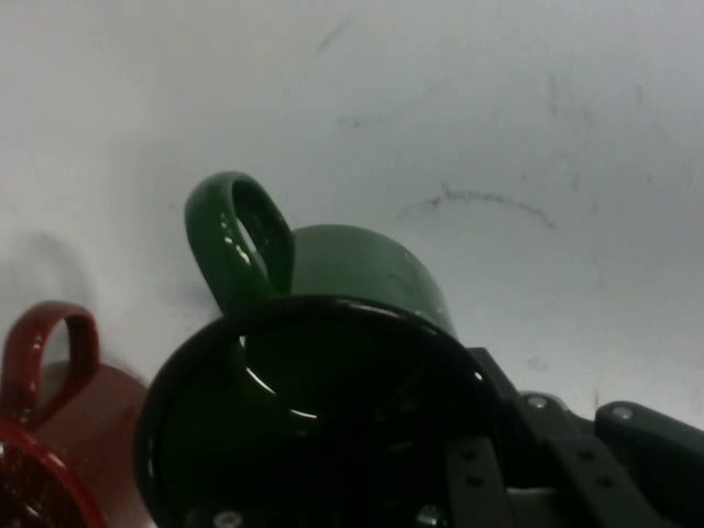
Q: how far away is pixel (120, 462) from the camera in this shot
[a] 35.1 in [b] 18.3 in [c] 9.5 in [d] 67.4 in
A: c
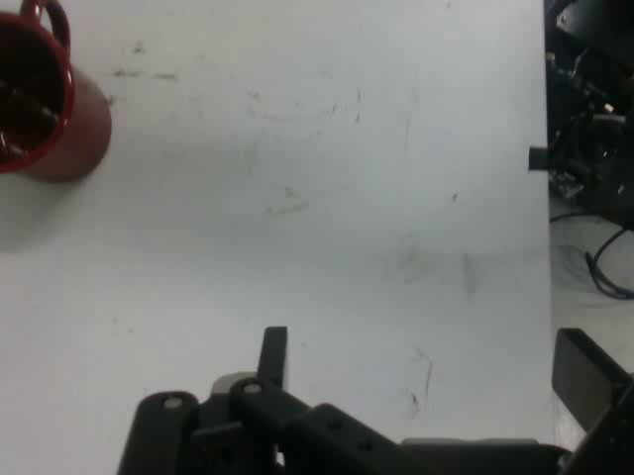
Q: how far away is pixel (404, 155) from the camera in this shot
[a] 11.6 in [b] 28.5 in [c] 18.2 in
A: c
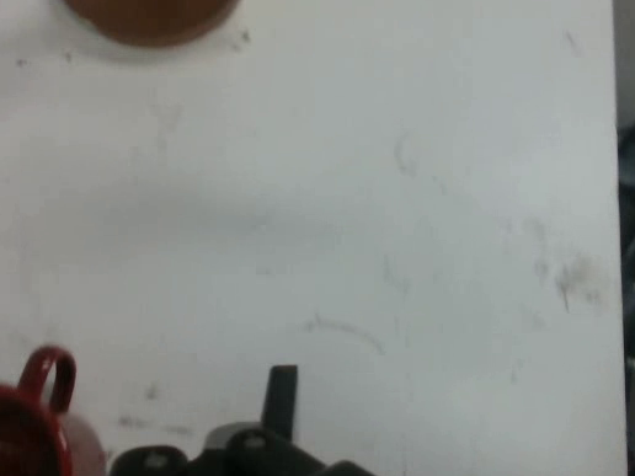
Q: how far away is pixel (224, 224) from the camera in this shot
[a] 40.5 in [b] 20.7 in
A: b
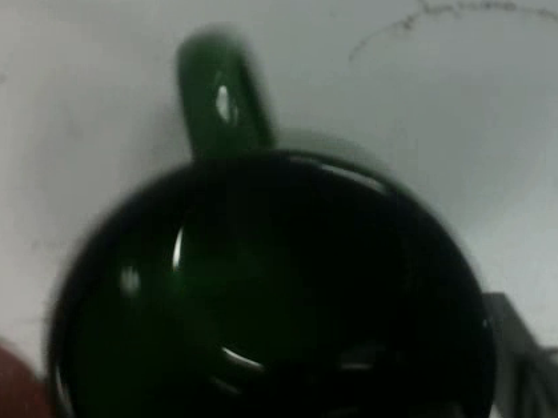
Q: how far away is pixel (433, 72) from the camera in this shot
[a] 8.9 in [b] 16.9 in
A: a
